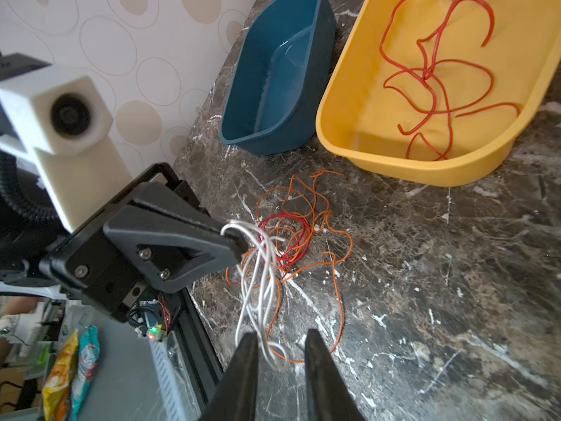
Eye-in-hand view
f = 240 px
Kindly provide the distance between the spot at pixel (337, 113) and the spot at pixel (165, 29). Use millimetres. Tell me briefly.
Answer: Just about 554 mm.
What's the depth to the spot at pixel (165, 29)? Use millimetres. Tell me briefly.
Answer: Depth: 566 mm.
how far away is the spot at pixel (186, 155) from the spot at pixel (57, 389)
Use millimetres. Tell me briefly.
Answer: 568 mm
